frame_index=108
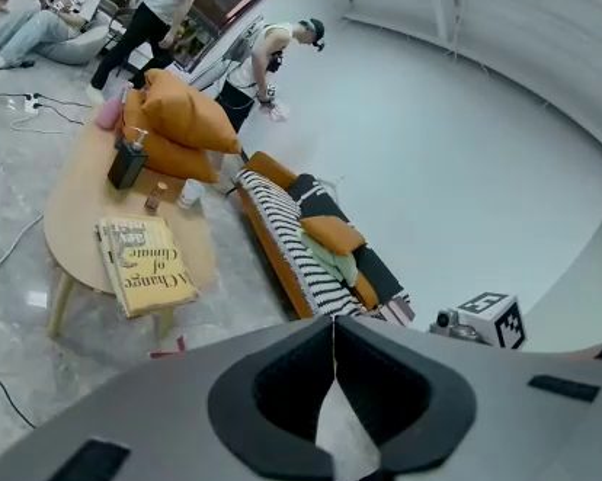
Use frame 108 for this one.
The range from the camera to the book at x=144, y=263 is forty-four centimetres.
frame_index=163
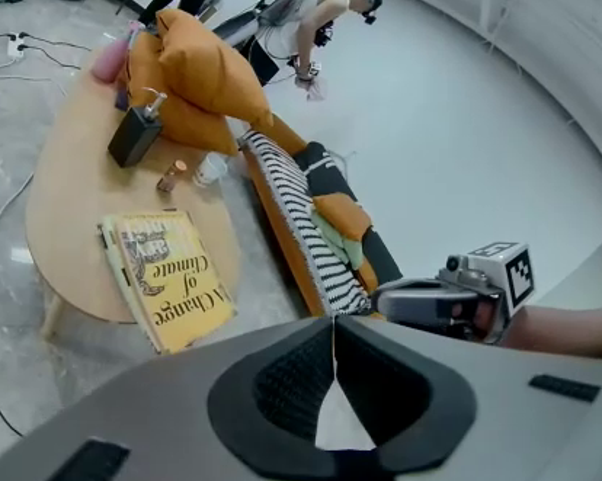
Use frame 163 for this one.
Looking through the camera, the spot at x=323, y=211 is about one hundred thirty-six centimetres away.
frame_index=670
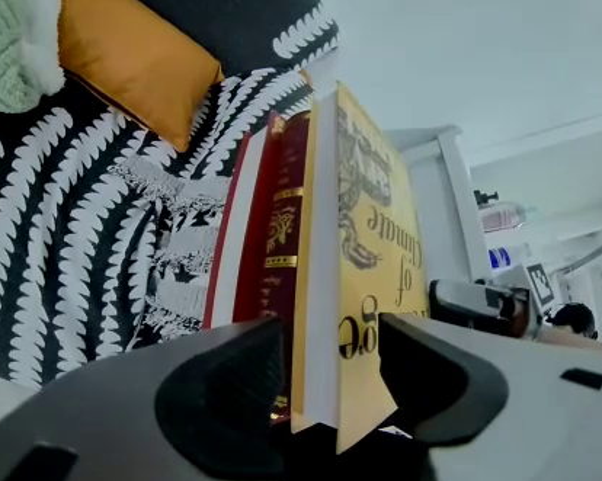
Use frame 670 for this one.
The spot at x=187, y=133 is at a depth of thirty-one centimetres.
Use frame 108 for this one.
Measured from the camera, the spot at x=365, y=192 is one hundred ninety-four centimetres away.
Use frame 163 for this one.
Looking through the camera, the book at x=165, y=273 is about thirty-five centimetres away.
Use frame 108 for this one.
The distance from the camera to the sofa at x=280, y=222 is one hundred fifty-seven centimetres.
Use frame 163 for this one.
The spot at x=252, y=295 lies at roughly one hundred twenty-five centimetres from the camera.
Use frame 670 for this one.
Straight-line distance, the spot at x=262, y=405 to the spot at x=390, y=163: twenty centimetres.
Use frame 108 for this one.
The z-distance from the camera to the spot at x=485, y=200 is one hundred thirty-two centimetres.
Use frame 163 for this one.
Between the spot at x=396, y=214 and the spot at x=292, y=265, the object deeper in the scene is the spot at x=396, y=214.
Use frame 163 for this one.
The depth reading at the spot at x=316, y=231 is one hundred forty-two centimetres.
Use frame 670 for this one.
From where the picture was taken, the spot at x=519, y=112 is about thirty-eight centimetres away.
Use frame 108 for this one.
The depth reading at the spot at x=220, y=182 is two hundred eleven centimetres.
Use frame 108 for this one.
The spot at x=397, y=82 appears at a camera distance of one hundred ninety centimetres.
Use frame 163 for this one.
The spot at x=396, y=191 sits one hundred seventy-two centimetres from the camera.
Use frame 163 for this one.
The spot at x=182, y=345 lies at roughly thirty-two centimetres from the camera.
